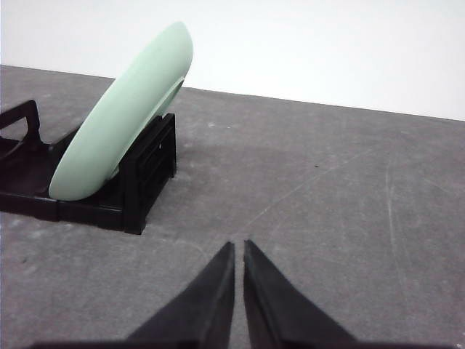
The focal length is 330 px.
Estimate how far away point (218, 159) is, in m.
0.443
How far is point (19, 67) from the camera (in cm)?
72.2
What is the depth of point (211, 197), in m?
0.366
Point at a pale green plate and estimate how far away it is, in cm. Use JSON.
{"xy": [146, 89], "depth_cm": 23.4}
